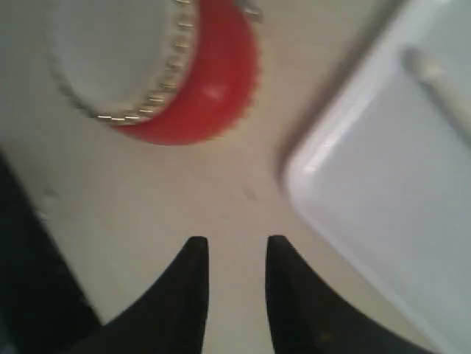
1. If a card slides sideways across the lens and the drum at pixel (x=172, y=81) is still visible after the stick at pixel (x=442, y=84) is hidden, which side did the card come from, right or left?
right
2. Is a left pan the correct fix for the tray at pixel (x=389, y=192) being off-centre?
no
3. Which way does the tray at pixel (x=389, y=192) travel if it's shoved outward, away from the photo's middle, right or left?
right
4. To slide the stick at pixel (x=442, y=84) toward the drum at pixel (x=172, y=81), which way do I push it, right or left, from the camera's view?
left
